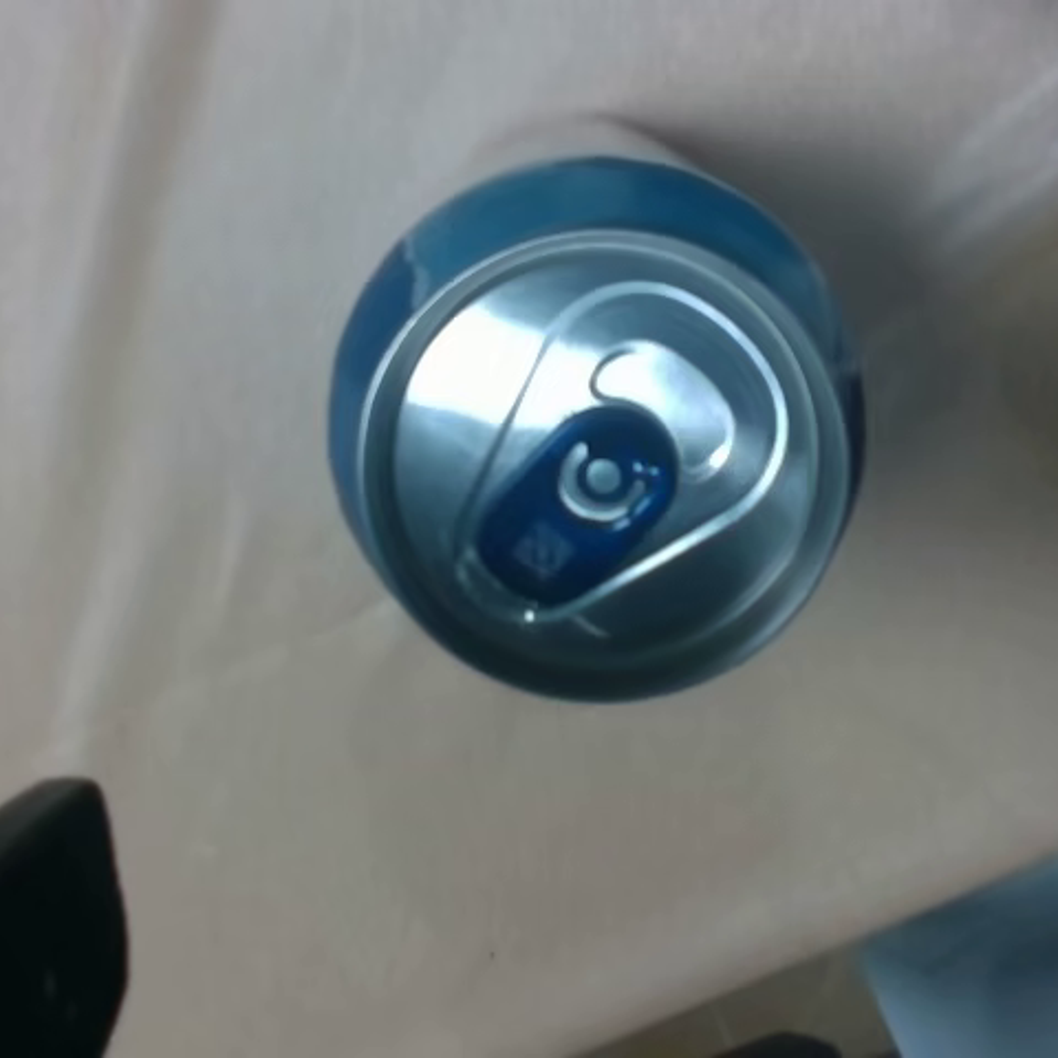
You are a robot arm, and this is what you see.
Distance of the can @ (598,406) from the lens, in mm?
152 mm.
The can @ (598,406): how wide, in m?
The can @ (598,406): about 0.064 m.
